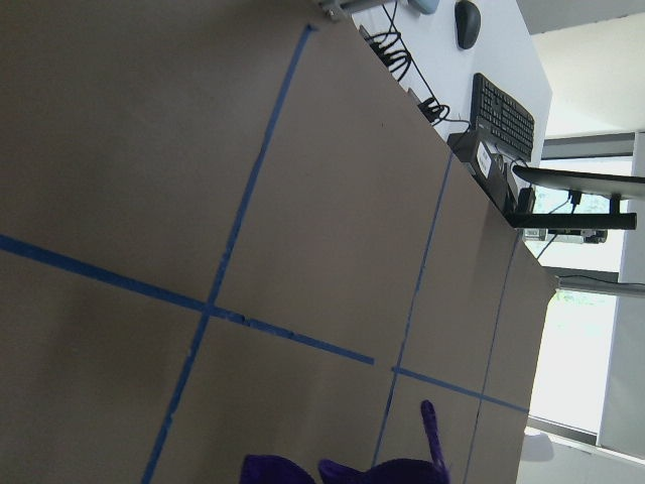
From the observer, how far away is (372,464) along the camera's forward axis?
71.0 cm

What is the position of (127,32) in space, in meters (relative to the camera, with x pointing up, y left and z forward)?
(0.172, 0.159, 0.380)

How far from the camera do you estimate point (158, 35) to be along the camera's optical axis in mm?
401

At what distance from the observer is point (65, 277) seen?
355 mm

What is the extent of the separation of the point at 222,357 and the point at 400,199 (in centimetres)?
38.0

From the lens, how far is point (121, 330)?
0.392 m

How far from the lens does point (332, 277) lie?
0.604 meters

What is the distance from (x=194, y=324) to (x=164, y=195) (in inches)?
4.93

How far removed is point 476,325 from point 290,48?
0.705 m

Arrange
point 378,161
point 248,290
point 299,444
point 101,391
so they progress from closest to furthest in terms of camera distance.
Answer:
point 101,391, point 248,290, point 299,444, point 378,161

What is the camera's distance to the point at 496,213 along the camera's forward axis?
1.033 meters

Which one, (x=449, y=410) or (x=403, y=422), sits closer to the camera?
(x=403, y=422)

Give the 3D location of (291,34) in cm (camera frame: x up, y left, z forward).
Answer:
(23.3, 3.5, 52.1)

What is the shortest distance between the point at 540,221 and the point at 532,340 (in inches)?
14.12

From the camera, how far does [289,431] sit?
0.563m

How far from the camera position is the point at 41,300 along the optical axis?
34.4cm

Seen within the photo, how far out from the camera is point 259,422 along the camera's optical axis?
0.523 metres

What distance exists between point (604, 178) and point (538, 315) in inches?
21.86

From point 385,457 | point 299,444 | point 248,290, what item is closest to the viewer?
point 248,290

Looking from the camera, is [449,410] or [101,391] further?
[449,410]

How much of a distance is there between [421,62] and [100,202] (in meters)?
0.742

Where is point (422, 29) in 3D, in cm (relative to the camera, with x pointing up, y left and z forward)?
(42.3, -19.6, 92.2)

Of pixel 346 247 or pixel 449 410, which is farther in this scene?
pixel 449 410
